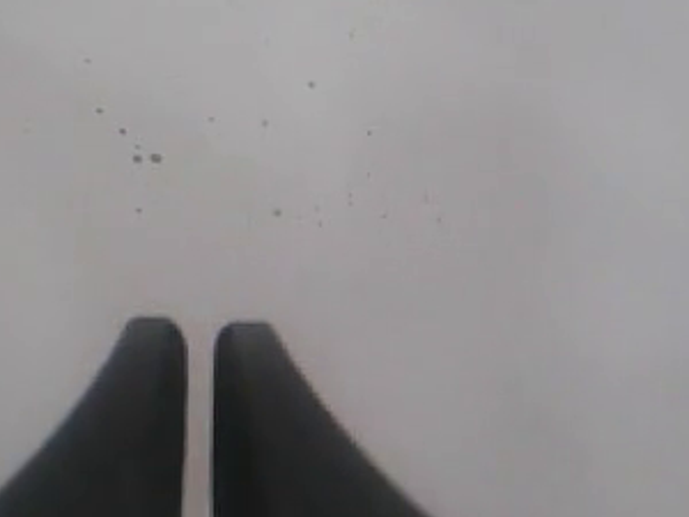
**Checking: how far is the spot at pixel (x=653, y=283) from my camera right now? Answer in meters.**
0.670

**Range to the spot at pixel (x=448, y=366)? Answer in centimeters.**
65.0

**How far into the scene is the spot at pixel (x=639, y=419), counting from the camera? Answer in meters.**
0.675

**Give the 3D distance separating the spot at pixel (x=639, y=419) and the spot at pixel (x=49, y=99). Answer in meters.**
0.375

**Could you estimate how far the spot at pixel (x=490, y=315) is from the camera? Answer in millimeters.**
653

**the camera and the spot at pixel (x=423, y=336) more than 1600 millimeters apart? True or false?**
false

